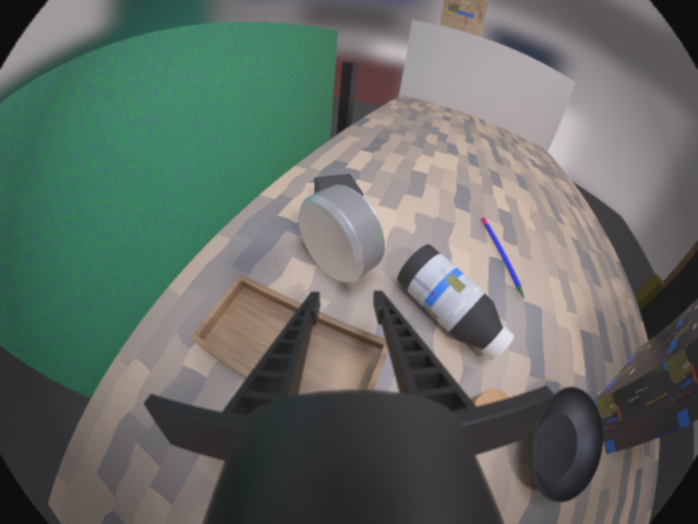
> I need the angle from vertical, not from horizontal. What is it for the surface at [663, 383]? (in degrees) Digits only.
0
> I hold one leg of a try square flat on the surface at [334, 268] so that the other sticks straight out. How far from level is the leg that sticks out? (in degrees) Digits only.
0
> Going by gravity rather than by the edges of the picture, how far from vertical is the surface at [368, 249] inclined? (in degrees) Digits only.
23
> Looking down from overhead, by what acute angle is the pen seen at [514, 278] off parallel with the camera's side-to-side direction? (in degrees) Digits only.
88
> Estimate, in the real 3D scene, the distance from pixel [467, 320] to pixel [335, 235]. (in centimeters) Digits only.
13
